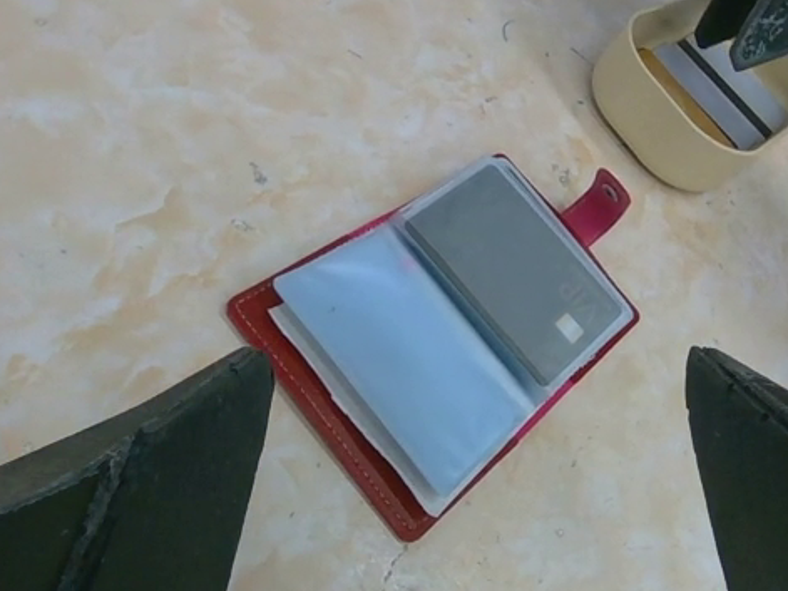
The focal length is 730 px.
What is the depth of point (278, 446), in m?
0.24
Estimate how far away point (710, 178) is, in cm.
39.4
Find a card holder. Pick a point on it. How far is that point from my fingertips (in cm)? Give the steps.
Where the fingertips would meet: pixel (475, 367), depth: about 14.9 cm
Card holder: pixel (407, 360), depth: about 25.8 cm
Ahead = object depth - fingertip depth = 25.8 - 14.9 = 10.9 cm
Right of the fingertips: about -2.4 cm
Down from the fingertips: about 1.2 cm
Distance = sqrt(ahead^2 + right^2 + down^2) = sqrt(10.9^2 + (-2.4)^2 + 1.2^2) = 11.2 cm
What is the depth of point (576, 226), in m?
0.34
